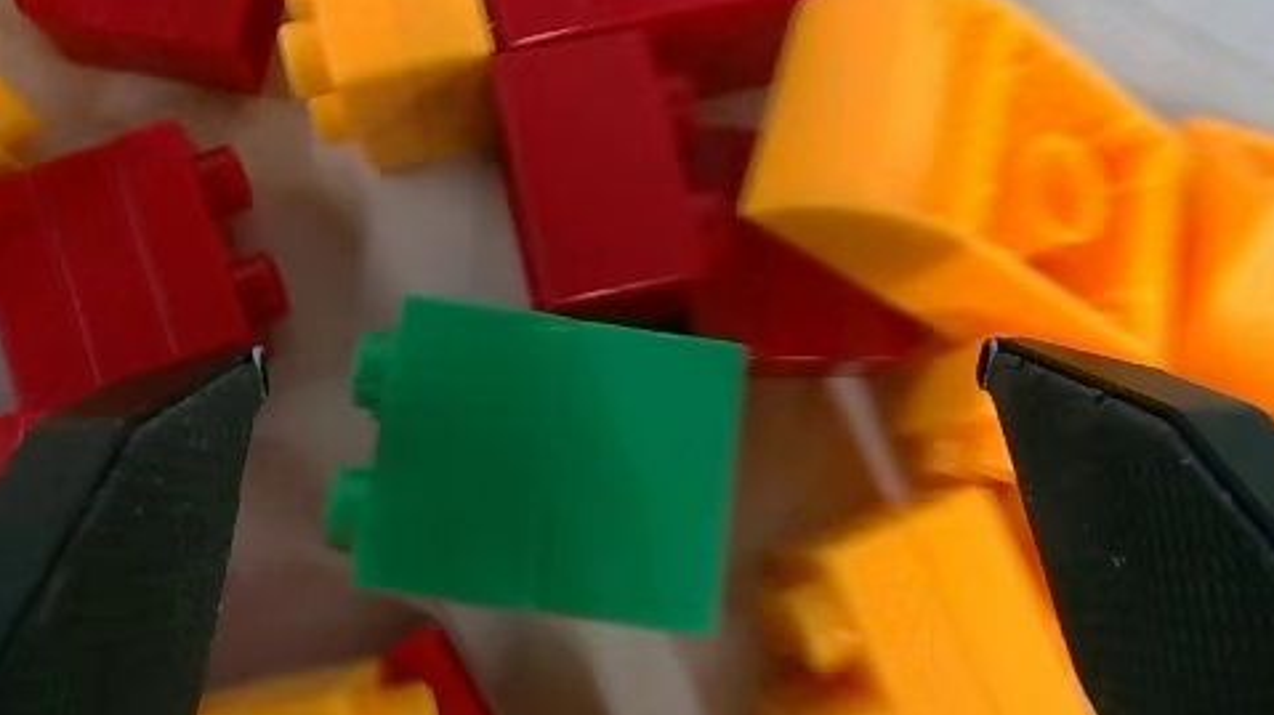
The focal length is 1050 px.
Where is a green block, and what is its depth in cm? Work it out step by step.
Position in the image: (554, 450)
Edge pixels: (378, 440), (731, 490)
Apparent span = √((731 − 378)² + (490 − 440)²) = 357 px
Actual span ≈ 3.5 cm
Depth = focal length × actual span ÷ apparent span = 1050 × 3.5 ÷ 357 = 10.3 cm
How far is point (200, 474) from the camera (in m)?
0.083
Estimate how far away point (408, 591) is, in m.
0.100
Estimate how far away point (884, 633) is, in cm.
10.4
